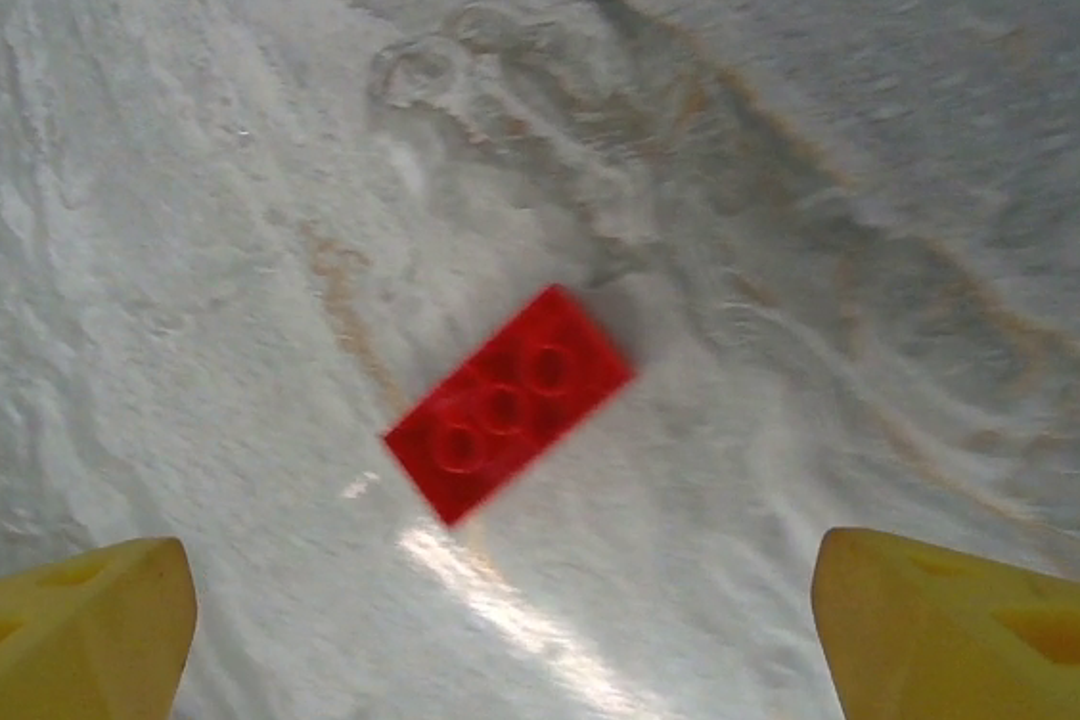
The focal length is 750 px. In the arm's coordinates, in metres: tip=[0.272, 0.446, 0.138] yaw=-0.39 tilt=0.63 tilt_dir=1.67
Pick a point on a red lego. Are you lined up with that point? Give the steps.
Red lego: pixel (508, 403)
Where the gripper would land if it went straight down: (642, 461)
Offset right in the picture ≈ -0.031 m
Offset up in the picture ≈ 0.018 m
Picture right, in the arm's axes = (cos(yaw), sin(yaw)) = (cos(-0.39), sin(-0.39)) = (0.925, -0.380)
Picture up, in the arm's axes = (-sin(yaw), cos(yaw)) = (0.380, 0.925)
Move = offset right × picture right + offset up × picture up = -0.031 × (0.925, -0.380) + 0.018 × (0.380, 0.925) = (-0.022, 0.028) m
Goal = tip + move = (0.272, 0.446) + (-0.022, 0.028) = (0.250, 0.474) m
Length of the move = √((-0.022)² + 0.028²) = 0.036 m
Lined up (within 0.02 m)? 0.036 ≥ 0.02, so no
